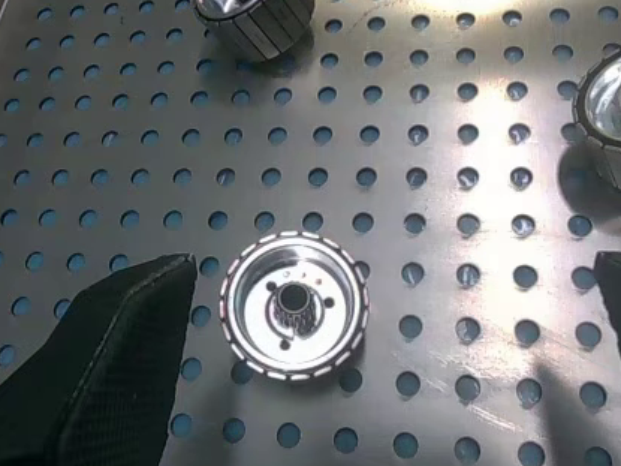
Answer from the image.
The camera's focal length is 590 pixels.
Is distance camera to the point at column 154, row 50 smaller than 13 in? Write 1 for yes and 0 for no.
1

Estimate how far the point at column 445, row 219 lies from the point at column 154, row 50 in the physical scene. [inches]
About 4.7 in.

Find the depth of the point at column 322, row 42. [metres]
About 0.196 m.

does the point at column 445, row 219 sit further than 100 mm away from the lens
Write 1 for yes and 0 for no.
1

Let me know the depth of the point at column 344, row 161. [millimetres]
About 177 mm.

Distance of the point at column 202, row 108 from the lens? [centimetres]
About 19.5 cm.

